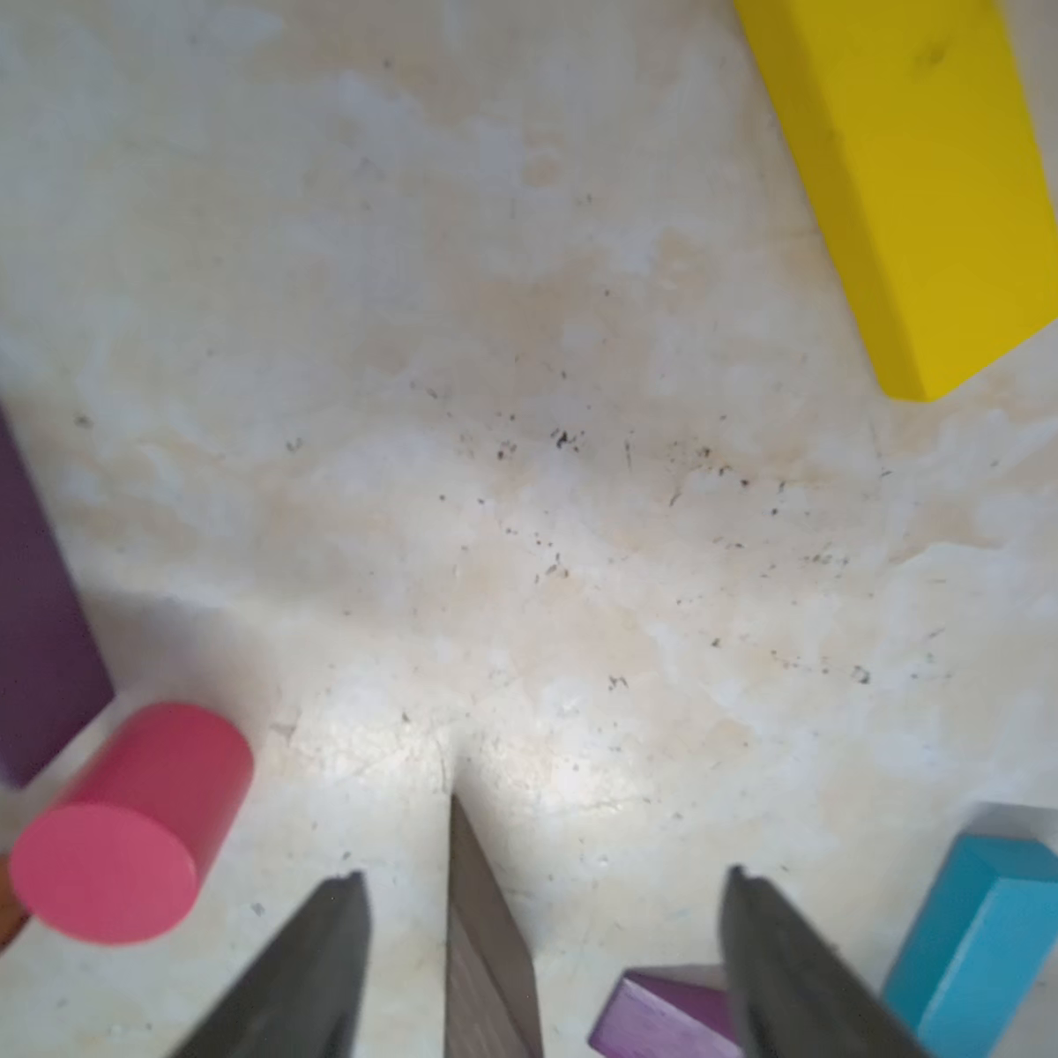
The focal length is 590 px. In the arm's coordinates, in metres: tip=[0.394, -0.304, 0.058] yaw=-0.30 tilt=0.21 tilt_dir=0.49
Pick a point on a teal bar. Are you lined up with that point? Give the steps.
Teal bar: at (1004, 894)
Spot straight below the gripper: (501, 734)
Gap right in the image ≈ 0.126 m
Gap up in the image ≈ -0.047 m
Image right, in the arm's axes = (cos(yaw), sin(yaw)) = (cos(-0.30), sin(-0.30)) = (0.955, -0.296)
Image up, in the arm's axes = (-sin(yaw), cos(yaw)) = (0.296, 0.955)
Move = gap right × image right + gap up × image up = 0.126 × (0.955, -0.296) + (-0.047) × (0.296, 0.955) = (0.106, -0.082) m
Goal = tip + move = (0.394, -0.304) + (0.106, -0.082) = (0.500, -0.386) m
Length of the move = √(0.106² + (-0.082)²) = 0.134 m
Lined up (within 0.02 m)? 0.134 ≥ 0.02, so no
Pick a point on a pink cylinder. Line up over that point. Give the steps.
Pink cylinder: at (111, 861)
Spot straight below the gripper: (501, 734)
Gap right in the image ≈ -0.069 m
Gap up in the image ≈ 0.001 m
Image right, in the arm's axes = (cos(yaw), sin(yaw)) = (cos(-0.30), sin(-0.30)) = (0.955, -0.296)
Image up, in the arm's axes = (-sin(yaw), cos(yaw)) = (0.296, 0.955)
Move = gap right × image right + gap up × image up = -0.069 × (0.955, -0.296) + 0.001 × (0.296, 0.955) = (-0.066, 0.021) m
Goal = tip + move = (0.394, -0.304) + (-0.066, 0.021) = (0.328, -0.283) m
Length of the move = √((-0.066)² + 0.021²) = 0.069 m
Already lined up (within 0.02 m)? 0.069 ≥ 0.02, so no
